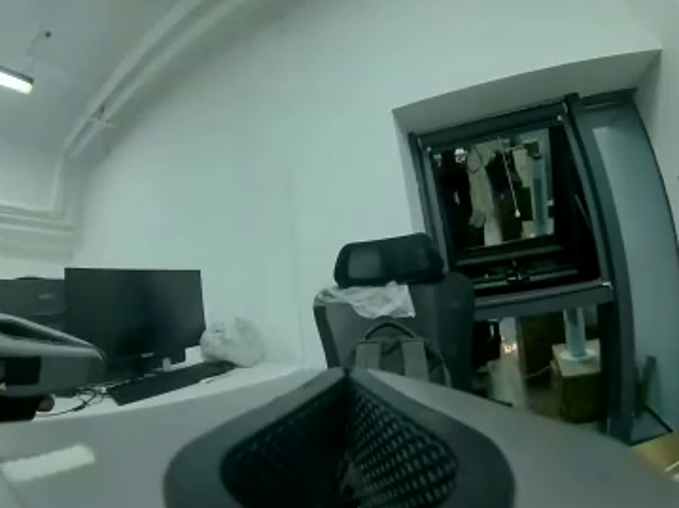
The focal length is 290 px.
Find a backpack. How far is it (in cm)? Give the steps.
Position in the image: (390, 348)
Edge pixels: (360, 342), (442, 357)
Size in the image = sqrt((442 - 360)^2 + (357 - 342)^2) = 83 px
Real size ≈ 22.0 cm
Distance = focal length * real size / size in the image = 290 * 22.0 / 83 = 76.9 cm
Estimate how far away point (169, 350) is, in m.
1.037
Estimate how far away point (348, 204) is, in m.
1.155
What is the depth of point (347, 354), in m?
0.869
